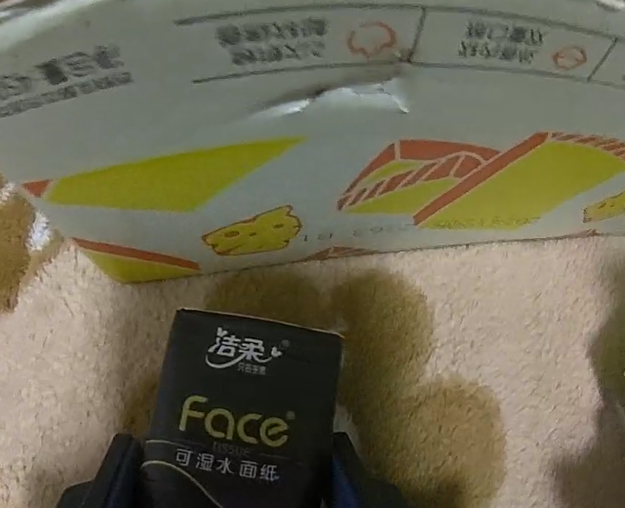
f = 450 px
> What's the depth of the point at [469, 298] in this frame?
0.150 m
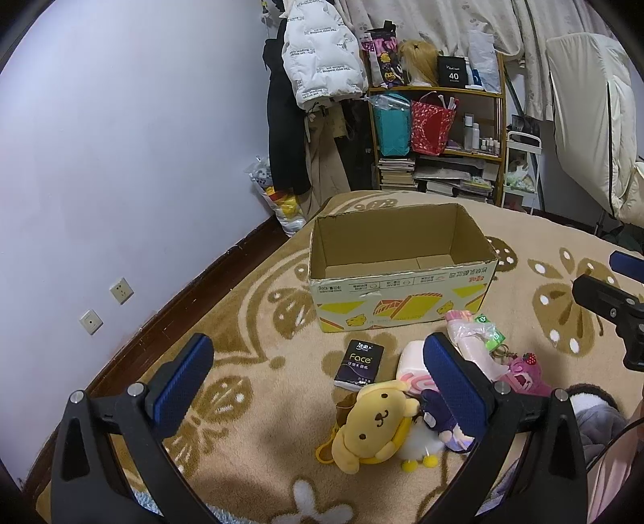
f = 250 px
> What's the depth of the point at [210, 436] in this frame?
0.238 m
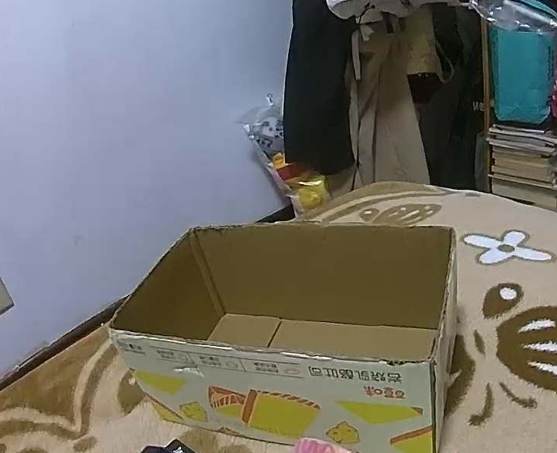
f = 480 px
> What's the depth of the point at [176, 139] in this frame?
1.333 m
